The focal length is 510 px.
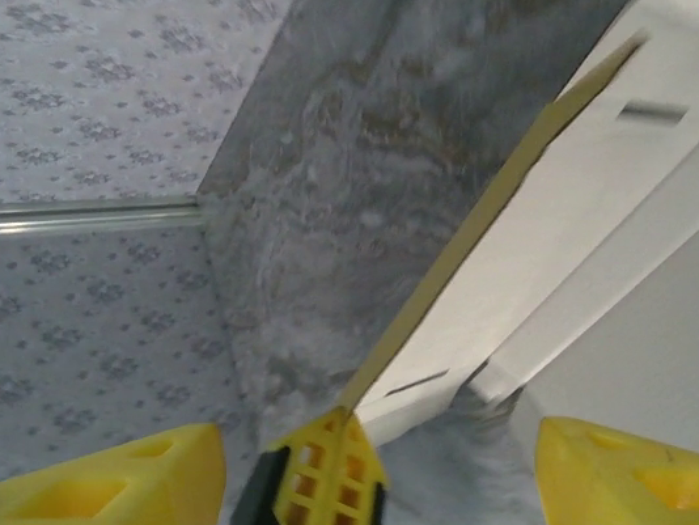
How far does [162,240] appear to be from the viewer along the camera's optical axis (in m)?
0.861

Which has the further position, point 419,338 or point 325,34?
point 325,34

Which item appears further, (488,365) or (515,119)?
(488,365)

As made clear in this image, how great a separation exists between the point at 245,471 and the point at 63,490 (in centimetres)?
77.1

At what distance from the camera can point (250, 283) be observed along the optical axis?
721 millimetres

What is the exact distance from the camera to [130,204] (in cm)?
82.8

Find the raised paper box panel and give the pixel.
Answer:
(583, 186)

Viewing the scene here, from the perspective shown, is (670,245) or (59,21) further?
(59,21)

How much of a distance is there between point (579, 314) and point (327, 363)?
1.048ft

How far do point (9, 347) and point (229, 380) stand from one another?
300mm

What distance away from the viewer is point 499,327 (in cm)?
30.7

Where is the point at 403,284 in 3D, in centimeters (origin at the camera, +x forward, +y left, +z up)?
(43.7, -4.7, -1.9)

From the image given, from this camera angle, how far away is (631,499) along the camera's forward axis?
0.062m

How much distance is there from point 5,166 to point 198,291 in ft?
1.043

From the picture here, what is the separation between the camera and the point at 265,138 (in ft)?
2.071

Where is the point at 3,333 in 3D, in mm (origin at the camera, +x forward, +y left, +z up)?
(707, 465, -95)

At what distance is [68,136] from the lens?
642 millimetres

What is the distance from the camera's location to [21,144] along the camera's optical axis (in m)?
0.630
